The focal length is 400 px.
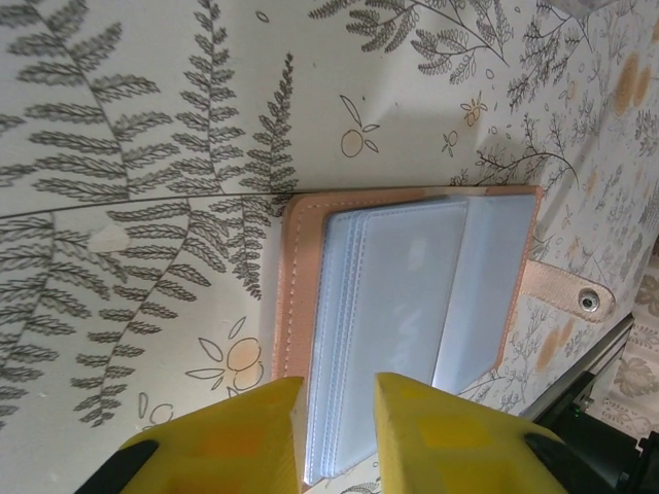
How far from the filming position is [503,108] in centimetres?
16.7

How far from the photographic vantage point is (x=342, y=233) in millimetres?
110

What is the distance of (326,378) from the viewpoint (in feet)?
0.405

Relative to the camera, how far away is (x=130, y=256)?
83mm

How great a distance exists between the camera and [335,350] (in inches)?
4.81

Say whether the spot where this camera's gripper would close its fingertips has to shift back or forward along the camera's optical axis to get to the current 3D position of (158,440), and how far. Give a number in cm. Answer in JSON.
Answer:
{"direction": "back", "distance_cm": 3.0}

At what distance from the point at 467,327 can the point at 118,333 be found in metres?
0.143

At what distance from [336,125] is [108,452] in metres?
0.099

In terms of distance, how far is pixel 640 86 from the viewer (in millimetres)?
293

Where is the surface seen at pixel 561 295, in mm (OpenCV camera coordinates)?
(122, 26, 213)

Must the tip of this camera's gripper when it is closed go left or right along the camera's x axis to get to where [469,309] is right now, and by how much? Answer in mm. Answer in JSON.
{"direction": "right", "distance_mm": 58}

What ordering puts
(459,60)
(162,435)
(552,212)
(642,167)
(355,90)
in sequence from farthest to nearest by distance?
(642,167) > (552,212) > (459,60) > (355,90) > (162,435)

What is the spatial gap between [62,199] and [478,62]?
13.9cm

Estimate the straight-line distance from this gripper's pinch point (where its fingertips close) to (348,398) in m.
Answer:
0.042

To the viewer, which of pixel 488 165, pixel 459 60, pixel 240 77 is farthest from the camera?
pixel 488 165

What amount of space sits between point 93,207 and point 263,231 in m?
0.039

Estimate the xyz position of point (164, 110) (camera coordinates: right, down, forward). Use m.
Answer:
(-0.034, -0.027, 0.079)

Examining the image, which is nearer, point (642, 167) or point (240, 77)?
point (240, 77)

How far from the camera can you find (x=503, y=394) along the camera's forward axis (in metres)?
0.280

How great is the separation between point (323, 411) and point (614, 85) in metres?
0.269

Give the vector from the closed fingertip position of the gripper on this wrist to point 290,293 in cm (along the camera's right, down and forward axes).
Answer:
(-1.3, -2.2, 1.4)

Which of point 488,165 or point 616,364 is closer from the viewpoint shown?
point 488,165

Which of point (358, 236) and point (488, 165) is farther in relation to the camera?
point (488, 165)

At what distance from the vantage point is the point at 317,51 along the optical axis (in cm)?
9.9

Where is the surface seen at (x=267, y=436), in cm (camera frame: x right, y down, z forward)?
(-1.1, 3.1, 6.5)

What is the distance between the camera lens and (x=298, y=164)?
0.105m
